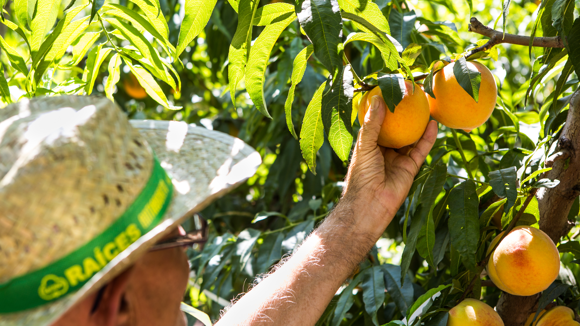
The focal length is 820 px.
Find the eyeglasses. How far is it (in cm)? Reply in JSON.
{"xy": [173, 242], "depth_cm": 75.7}
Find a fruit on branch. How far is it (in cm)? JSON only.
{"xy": [524, 262], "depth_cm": 86.6}
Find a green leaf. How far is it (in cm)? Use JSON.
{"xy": [262, 59], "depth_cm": 89.7}
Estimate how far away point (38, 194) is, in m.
0.660
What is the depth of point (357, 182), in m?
0.988
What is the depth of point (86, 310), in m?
0.728
